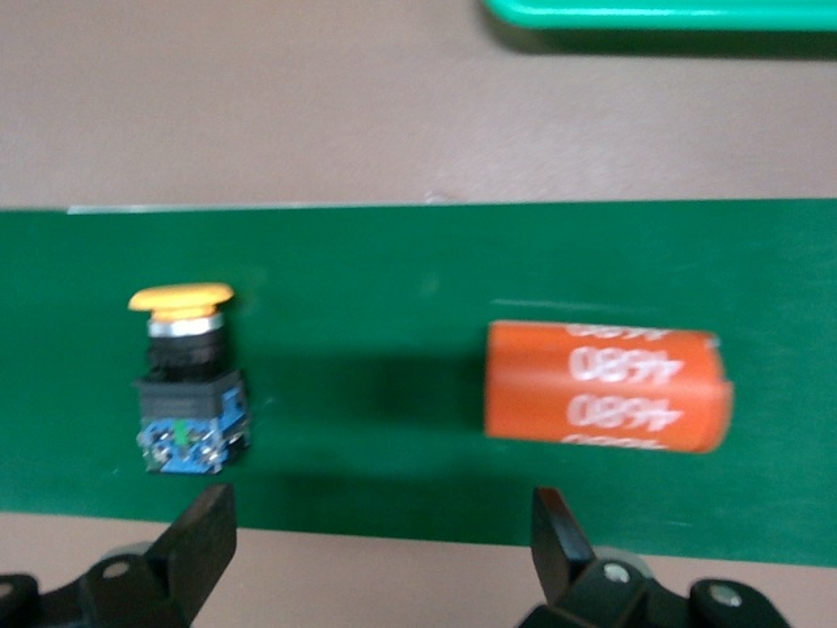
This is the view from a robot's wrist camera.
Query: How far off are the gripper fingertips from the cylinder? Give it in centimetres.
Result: My estimate: 8.4 centimetres.
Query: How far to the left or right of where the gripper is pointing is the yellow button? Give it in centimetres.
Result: It's 8.6 centimetres to the left.
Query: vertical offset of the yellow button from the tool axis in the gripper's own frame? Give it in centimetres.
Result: Jog 2.7 centimetres up.
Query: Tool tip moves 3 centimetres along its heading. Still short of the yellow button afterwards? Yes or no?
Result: yes
